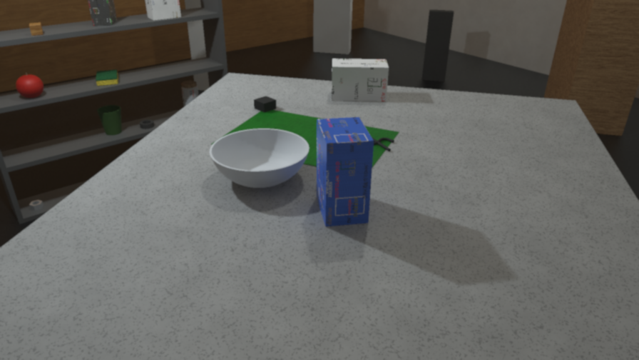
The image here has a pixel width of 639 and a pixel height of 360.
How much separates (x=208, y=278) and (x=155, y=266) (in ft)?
0.241

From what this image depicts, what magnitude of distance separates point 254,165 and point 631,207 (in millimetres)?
594

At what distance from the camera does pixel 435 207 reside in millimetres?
749

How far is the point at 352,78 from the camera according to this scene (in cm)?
112.0

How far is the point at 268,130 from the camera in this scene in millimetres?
868

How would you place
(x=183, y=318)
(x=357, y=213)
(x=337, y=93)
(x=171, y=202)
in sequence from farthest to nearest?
(x=337, y=93) > (x=171, y=202) > (x=357, y=213) > (x=183, y=318)

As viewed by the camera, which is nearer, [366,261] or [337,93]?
[366,261]

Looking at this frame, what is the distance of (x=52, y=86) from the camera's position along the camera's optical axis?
1.820 metres

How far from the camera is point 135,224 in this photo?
0.703 meters

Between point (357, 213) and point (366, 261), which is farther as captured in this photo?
point (357, 213)

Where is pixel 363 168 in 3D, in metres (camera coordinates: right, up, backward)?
(0.058, 0.015, -0.666)

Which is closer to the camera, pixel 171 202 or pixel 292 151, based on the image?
pixel 171 202

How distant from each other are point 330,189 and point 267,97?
0.488 meters

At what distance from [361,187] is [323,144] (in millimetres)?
79

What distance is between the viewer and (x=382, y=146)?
925 mm

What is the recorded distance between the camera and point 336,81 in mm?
1125

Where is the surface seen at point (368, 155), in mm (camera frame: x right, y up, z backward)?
(64, 32, -657)

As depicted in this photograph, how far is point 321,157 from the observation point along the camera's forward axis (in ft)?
2.278

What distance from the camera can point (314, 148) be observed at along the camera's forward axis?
922 millimetres

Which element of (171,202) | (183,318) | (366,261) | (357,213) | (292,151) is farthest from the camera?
(292,151)

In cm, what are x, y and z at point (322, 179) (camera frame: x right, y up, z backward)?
(0.4, 0.1, -69.5)

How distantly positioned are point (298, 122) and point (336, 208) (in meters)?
0.382

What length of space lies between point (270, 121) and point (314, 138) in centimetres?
12.4
